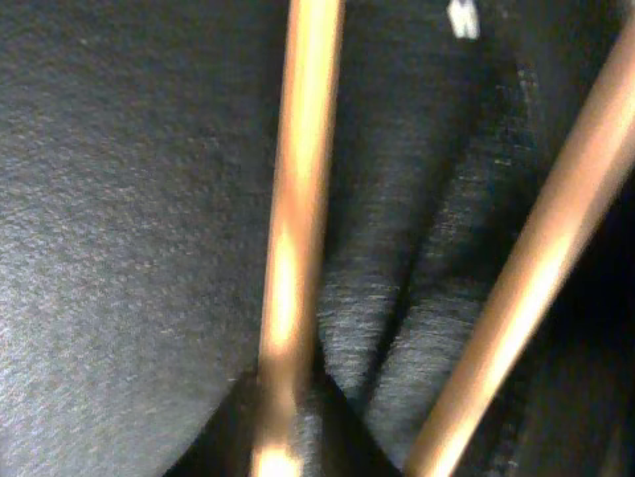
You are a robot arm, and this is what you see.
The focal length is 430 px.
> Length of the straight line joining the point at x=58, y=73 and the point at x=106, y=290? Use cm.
~4.6 cm.
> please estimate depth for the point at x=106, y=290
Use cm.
~9.2 cm.
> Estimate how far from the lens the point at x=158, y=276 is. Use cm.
~9.2 cm.
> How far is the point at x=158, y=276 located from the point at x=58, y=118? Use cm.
~3.8 cm.
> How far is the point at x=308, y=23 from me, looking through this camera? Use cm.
~8.0 cm.
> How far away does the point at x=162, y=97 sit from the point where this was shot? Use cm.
~8.3 cm.
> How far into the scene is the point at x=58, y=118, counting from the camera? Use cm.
~8.3 cm.
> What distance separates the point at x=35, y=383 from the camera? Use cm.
~9.6 cm.
